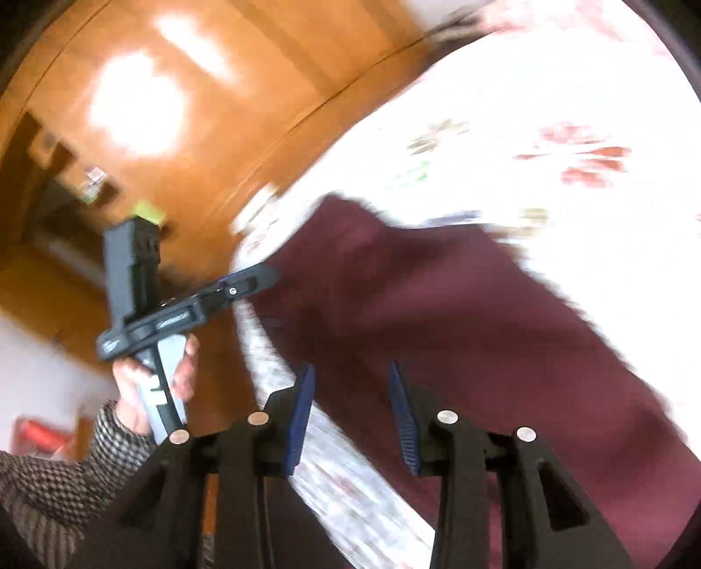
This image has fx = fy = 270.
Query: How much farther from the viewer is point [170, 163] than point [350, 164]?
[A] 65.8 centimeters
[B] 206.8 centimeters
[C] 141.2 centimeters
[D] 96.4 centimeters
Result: [A]
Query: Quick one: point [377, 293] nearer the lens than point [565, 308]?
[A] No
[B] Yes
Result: [A]
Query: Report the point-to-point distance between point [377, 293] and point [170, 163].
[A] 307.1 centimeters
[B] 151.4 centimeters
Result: [B]
